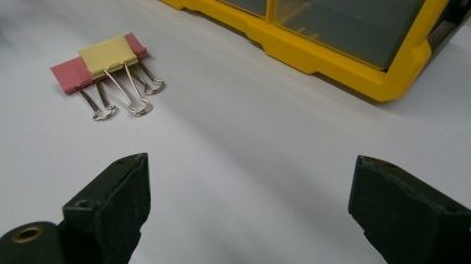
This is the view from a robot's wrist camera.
> Does dragging the organiser at pixel (369, 42) rightward take it away from the middle of the image?
yes
> To group a napkin with the yellow clip, which side of the photo, left or right, should it be placed on?
left
